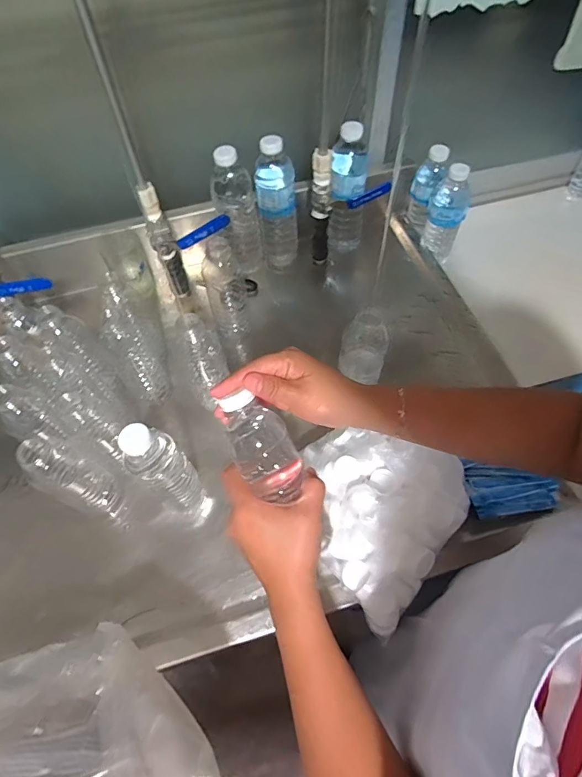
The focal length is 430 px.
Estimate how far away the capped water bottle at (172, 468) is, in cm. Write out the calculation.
Edges: (125, 426), (210, 516)
Actual size ≈ 14.2 cm
Size in pixels = √((210 − 125)² + (516 − 426)²) = 124 px
Depth = focal length × actual size ÷ size in pixels = 430 × 14.2 ÷ 124 = 49.2 cm
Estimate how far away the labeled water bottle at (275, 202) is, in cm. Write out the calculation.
Edges: (272, 134), (280, 271)
Actual size ≈ 21.9 cm
Size in pixels = √((280 − 272)² + (271 − 134)²) = 137 px
Depth = focal length × actual size ÷ size in pixels = 430 × 21.9 ÷ 137 = 68.7 cm
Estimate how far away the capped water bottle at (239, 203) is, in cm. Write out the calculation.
Edges: (222, 144), (249, 276)
Actual size ≈ 21.3 cm
Size in pixels = √((249 − 222)² + (276 − 144)²) = 135 px
Depth = focal length × actual size ÷ size in pixels = 430 × 21.3 ÷ 135 = 67.8 cm
